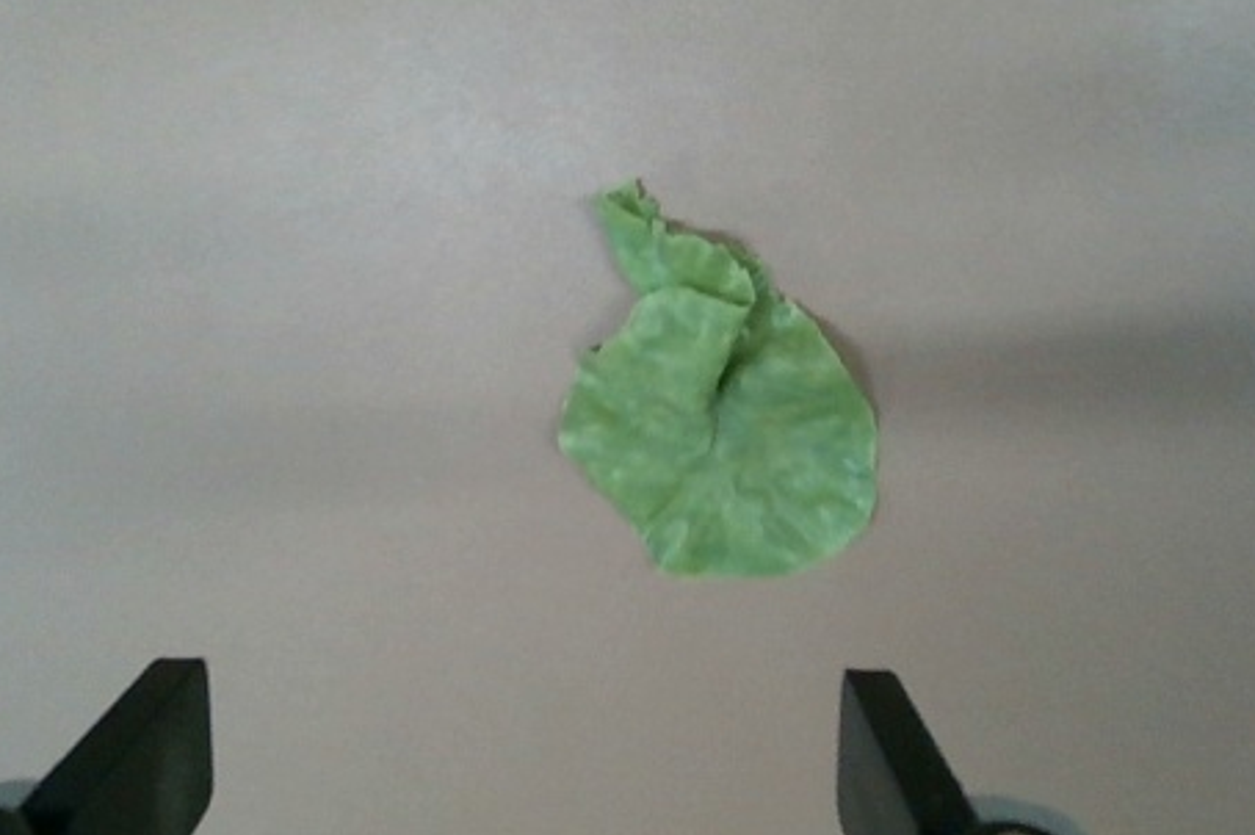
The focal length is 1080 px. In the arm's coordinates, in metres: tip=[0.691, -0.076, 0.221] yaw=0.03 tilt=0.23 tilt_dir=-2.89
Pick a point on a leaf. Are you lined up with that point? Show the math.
Leaf: at (725, 429)
Going straight down, the gripper lands at: (704, 406)
Error right in the picture ≈ 0.007 m
Error up in the picture ≈ -0.010 m
Picture right, in the arm's axes = (cos(yaw), sin(yaw)) = (cos(0.03), sin(0.03)) = (1.000, 0.030)
Picture up, in the arm's axes = (-sin(yaw), cos(yaw)) = (-0.030, 1.000)
Move = error right · picture right + error up · picture up = 0.007 · (1.000, 0.030) + (-0.010) · (-0.030, 1.000) = (0.007, -0.010) m
Goal = tip + move = (0.691, -0.076) + (0.007, -0.010) = (0.698, -0.086) m
Length of the move = √(0.007² + (-0.010)²) = 0.012 m
Lined up (within 0.02 m)? 0.012 < 0.02, so yes
